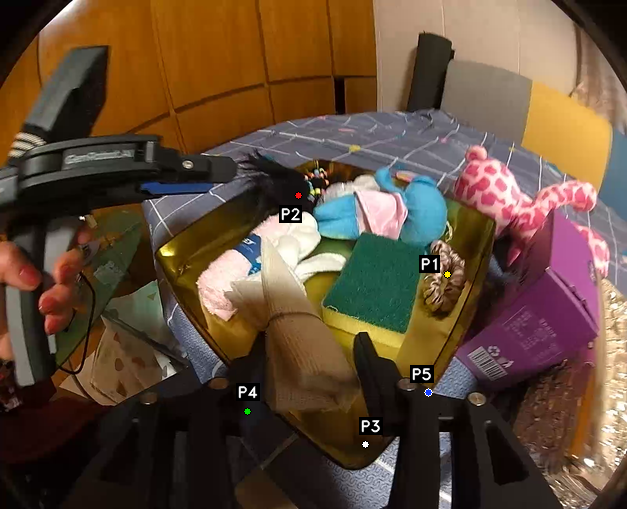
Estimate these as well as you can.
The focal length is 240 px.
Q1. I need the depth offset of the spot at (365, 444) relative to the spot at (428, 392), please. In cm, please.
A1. 6.4

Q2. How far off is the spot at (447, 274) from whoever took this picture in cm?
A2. 20.8

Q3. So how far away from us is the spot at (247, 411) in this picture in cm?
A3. 6.9

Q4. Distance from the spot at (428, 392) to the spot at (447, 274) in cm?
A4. 17.2

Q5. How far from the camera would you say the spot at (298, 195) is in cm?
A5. 27.1

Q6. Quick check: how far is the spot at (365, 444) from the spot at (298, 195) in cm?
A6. 25.6

